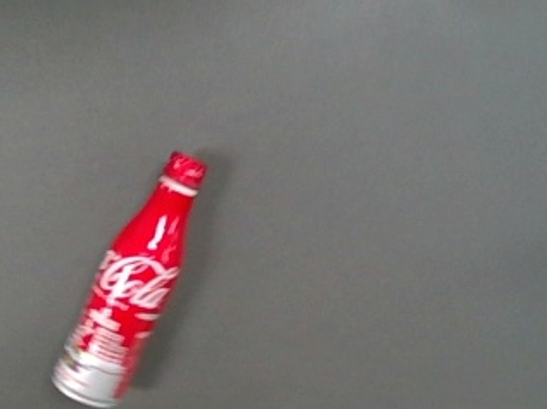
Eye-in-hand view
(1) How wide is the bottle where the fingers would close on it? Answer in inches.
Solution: 2.0
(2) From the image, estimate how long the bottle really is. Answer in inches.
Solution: 7.4
